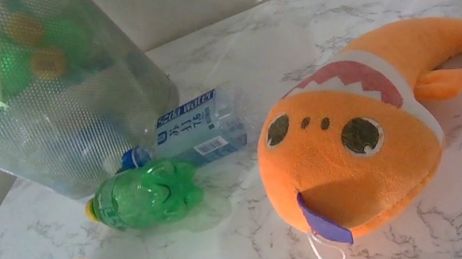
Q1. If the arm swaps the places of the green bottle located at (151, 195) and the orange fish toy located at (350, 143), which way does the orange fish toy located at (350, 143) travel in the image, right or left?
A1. Left

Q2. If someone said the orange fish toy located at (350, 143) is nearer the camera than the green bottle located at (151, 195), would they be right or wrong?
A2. Right

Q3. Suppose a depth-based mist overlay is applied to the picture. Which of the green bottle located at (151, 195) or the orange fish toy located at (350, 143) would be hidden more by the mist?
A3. The green bottle

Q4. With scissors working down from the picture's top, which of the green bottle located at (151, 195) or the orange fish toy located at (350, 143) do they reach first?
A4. The orange fish toy

